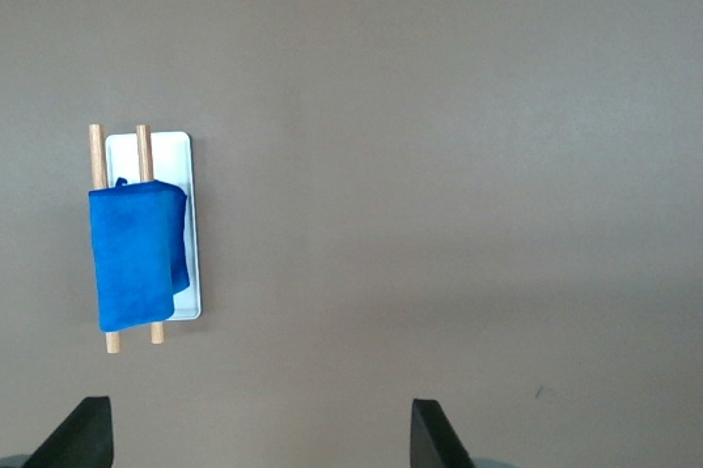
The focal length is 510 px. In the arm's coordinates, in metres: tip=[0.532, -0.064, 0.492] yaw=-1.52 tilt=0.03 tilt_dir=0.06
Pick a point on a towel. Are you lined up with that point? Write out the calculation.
Towel: pixel (136, 218)
Spot straight below the gripper: (286, 265)
Gap right in the picture ≈ -0.153 m
Gap up in the picture ≈ 0.066 m
Picture right, in the arm's axes = (cos(yaw), sin(yaw)) = (cos(-1.52), sin(-1.52)) = (0.051, -0.999)
Picture up, in the arm's axes = (-sin(yaw), cos(yaw)) = (0.999, 0.051)
Move = gap right * picture right + gap up * picture up = -0.153 * (0.051, -0.999) + 0.066 * (0.999, 0.051) = (0.058, 0.156) m
Target = tip + move = (0.532, -0.064) + (0.058, 0.156) = (0.590, 0.092) m
Length of the move = sqrt(0.058^2 + 0.156^2) = 0.166 m
Lined up (within 0.02 m)? 0.166 >= 0.02, so no
